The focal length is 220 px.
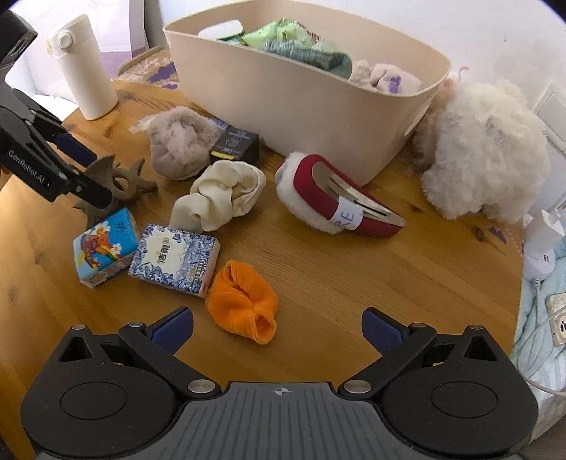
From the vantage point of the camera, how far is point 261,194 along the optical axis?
0.645 ft

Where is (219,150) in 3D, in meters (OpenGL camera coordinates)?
(-0.058, 0.080, -0.183)

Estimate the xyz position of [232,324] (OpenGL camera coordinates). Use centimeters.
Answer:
(-3.4, -5.9, -13.8)

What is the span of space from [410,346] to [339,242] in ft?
0.36

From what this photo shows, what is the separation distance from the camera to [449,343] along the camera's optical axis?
6.1 cm

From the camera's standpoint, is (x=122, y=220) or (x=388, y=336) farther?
(x=122, y=220)

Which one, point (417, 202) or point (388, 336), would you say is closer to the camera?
point (388, 336)

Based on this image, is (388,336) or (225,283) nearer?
(388,336)

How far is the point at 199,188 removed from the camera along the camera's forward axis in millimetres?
162

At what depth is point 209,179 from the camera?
0.16 m

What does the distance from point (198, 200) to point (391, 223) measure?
5.88 inches

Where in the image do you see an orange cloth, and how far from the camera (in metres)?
(244, 301), 0.142 metres

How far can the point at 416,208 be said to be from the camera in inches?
6.80

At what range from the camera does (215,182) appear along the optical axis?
163 millimetres

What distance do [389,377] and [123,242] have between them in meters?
0.20

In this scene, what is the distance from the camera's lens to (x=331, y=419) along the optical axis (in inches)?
1.48

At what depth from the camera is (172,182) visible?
8.36 inches

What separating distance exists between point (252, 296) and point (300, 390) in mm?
100
